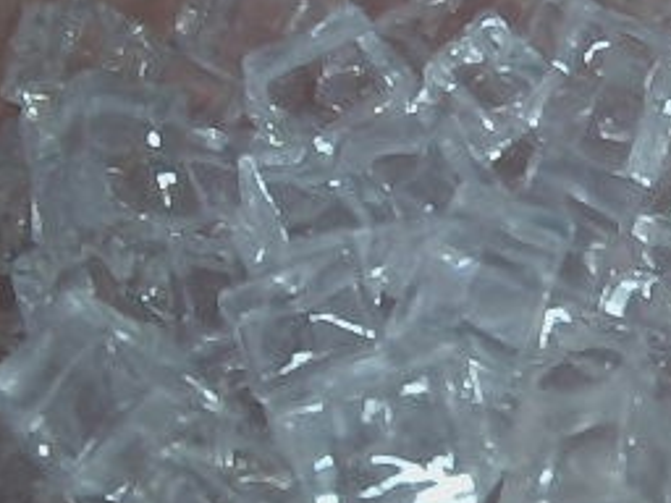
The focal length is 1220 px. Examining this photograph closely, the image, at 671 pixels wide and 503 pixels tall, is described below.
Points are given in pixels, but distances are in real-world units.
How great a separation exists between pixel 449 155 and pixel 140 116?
5.3 centimetres

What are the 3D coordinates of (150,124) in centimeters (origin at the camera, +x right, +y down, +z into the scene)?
(-3.1, -2.1, 20.7)

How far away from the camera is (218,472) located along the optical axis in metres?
0.168

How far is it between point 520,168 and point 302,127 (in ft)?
0.127

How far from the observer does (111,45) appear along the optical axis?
216 millimetres

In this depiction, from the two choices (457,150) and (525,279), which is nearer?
(525,279)

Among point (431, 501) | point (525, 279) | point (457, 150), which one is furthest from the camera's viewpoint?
point (457, 150)

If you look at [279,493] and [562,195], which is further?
[562,195]

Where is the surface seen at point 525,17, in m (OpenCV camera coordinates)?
(0.036, -0.045, 0.229)

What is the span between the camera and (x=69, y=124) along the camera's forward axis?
20.5 centimetres

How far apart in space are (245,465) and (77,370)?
2.7 cm

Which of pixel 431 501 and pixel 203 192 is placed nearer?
pixel 431 501

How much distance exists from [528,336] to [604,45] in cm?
5.8

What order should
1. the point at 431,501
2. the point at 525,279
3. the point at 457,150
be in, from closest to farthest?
the point at 431,501 < the point at 525,279 < the point at 457,150

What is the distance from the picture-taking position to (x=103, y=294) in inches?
7.38

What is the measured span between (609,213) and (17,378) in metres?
0.099

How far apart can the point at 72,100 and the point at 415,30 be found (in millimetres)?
66

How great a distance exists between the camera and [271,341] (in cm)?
18.4

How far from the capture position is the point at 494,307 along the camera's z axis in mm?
188

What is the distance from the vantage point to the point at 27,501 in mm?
169

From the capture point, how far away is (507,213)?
196 mm

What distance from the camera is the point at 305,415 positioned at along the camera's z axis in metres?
0.174

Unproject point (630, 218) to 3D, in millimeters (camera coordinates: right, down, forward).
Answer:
(50, -6, 204)
